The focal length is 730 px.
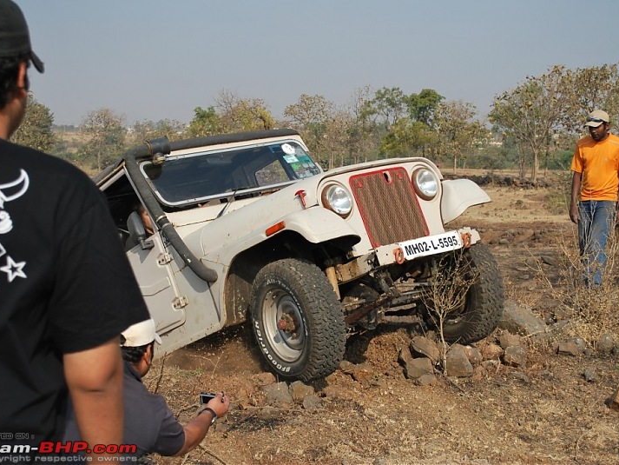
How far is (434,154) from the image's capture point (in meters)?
33.8

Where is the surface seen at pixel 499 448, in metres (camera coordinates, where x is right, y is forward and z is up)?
(1.00, 3.83, -1.14)

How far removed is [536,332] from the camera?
5.85 m

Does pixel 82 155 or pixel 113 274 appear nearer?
pixel 113 274

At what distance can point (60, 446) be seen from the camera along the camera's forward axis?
5.10ft

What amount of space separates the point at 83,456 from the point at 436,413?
10.2 feet

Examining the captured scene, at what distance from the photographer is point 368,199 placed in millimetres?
4924

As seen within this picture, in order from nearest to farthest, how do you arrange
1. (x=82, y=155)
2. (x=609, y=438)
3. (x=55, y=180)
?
1. (x=55, y=180)
2. (x=609, y=438)
3. (x=82, y=155)

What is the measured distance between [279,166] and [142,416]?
418cm

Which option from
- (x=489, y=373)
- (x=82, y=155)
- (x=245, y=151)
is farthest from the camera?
(x=82, y=155)

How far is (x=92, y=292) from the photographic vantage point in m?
1.46

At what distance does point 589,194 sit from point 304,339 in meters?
3.67

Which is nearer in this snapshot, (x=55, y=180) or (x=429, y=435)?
(x=55, y=180)

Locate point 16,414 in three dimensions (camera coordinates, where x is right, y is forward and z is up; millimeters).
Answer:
(-581, 1465, -361)

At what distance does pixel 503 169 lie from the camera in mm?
48019

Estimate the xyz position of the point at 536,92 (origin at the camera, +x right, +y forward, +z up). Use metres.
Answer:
(8.89, 28.60, 5.49)

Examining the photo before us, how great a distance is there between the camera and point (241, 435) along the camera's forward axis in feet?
13.1

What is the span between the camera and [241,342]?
556 centimetres

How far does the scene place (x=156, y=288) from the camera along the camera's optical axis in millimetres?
5558

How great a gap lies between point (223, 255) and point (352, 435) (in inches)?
63.2

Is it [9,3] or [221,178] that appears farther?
[221,178]

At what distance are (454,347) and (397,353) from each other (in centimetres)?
48

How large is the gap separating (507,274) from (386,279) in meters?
4.41
